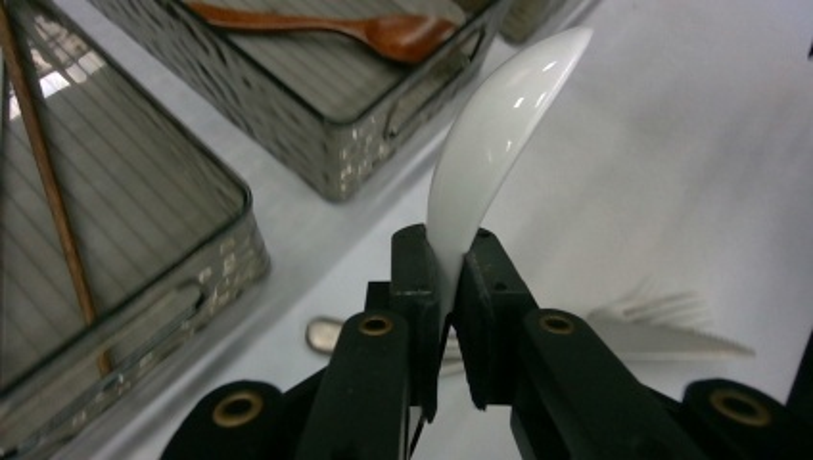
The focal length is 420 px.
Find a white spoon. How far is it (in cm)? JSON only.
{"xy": [509, 102], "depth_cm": 8.1}
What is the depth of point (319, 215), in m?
0.232
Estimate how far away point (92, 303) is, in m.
0.194
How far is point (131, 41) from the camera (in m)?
0.253
